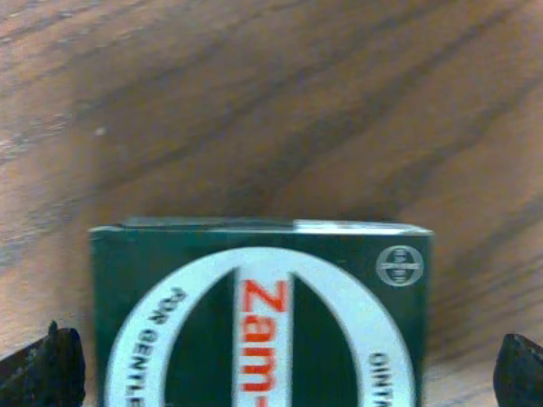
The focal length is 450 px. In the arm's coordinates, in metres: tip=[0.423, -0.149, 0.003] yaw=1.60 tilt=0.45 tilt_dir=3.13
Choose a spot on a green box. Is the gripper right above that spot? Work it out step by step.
Green box: pixel (260, 312)
Spot straight below the gripper: (288, 369)
Gap right in the image ≈ -0.006 m
Gap up in the image ≈ 0.015 m
Image right, in the arm's axes = (cos(yaw), sin(yaw)) = (cos(1.60), sin(1.60)) = (-0.029, 1.000)
Image up, in the arm's axes = (-sin(yaw), cos(yaw)) = (-1.000, -0.029)
Move = gap right · image right + gap up · image up = -0.006 · (-0.029, 1.000) + 0.015 · (-1.000, -0.029) = (-0.015, -0.006) m
New position = tip + move = (0.423, -0.149) + (-0.015, -0.006) = (0.408, -0.155) m
Distance to move = √((-0.015)² + (-0.006)²) = 0.016 m
Lined up (within 0.02 m)? 0.016 < 0.02, so yes
